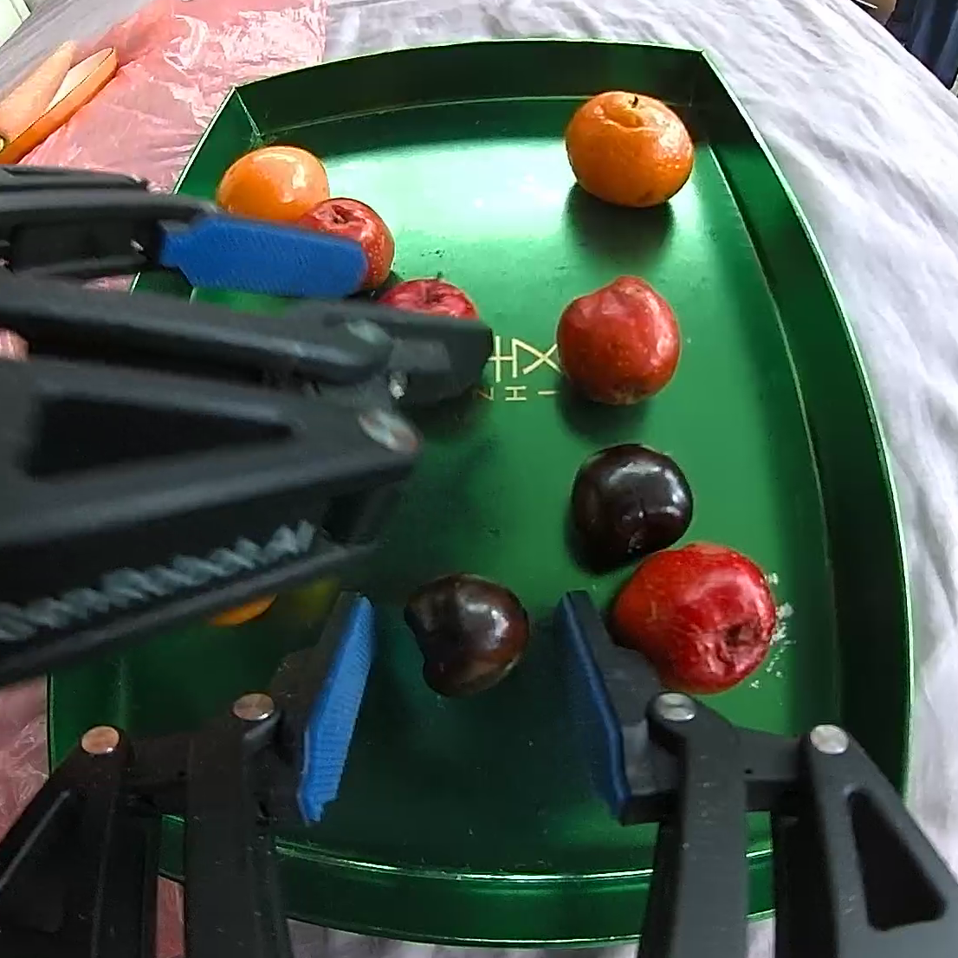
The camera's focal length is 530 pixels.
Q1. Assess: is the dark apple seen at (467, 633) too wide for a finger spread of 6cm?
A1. no

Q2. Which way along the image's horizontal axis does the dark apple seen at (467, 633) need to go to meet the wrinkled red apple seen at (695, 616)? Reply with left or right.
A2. right

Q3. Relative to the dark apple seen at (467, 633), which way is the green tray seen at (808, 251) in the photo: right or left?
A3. right

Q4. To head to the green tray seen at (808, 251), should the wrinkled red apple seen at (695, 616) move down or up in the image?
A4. up

